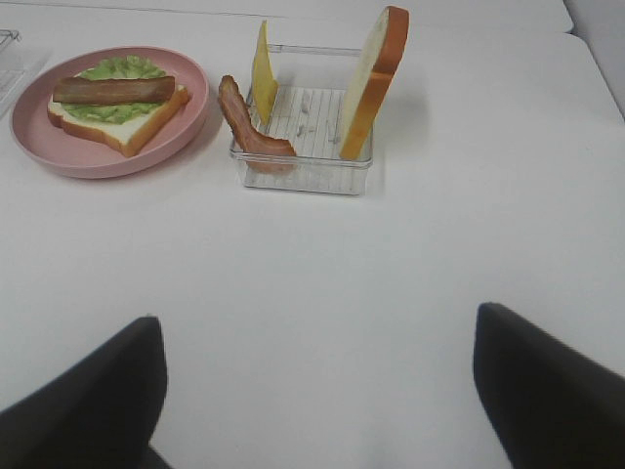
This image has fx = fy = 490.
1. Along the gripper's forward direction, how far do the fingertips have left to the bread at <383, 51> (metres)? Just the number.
0.339
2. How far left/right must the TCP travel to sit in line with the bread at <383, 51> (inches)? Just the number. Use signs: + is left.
-2.7
